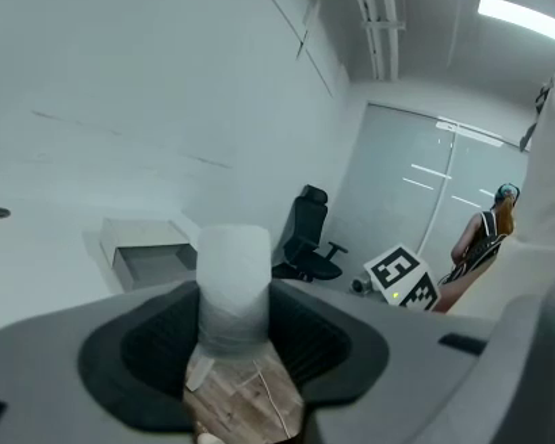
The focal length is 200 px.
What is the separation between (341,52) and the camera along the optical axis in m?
1.766

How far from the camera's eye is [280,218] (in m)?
2.061

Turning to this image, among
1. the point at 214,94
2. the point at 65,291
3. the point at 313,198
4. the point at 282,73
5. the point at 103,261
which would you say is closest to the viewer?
the point at 65,291

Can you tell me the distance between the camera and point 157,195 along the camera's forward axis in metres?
0.795

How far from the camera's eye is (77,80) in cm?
33.1

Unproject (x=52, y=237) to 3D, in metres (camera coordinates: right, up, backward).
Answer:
(-0.562, -0.070, -0.333)

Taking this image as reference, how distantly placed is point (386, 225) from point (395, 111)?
1.306 metres

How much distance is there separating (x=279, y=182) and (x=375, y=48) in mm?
1705

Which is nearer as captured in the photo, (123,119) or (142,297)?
(142,297)

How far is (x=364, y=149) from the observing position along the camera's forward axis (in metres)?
2.304

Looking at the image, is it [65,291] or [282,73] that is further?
[282,73]

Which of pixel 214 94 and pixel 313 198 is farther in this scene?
pixel 313 198

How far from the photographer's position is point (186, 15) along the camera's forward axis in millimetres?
489

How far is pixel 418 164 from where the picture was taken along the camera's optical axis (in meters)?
2.036

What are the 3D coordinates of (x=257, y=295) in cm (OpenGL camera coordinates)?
(-0.9, -3.7, -10.2)

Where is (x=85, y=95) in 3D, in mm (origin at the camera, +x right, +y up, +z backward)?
(-582, 379, -375)

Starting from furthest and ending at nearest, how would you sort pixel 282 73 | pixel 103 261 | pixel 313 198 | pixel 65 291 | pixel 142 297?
pixel 313 198
pixel 282 73
pixel 103 261
pixel 65 291
pixel 142 297

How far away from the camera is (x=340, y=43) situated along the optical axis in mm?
1667

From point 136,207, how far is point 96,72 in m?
0.552

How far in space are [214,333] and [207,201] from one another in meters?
1.073

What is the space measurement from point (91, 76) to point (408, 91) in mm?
2896

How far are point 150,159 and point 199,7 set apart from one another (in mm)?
689

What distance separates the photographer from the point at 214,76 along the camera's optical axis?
2.447 ft
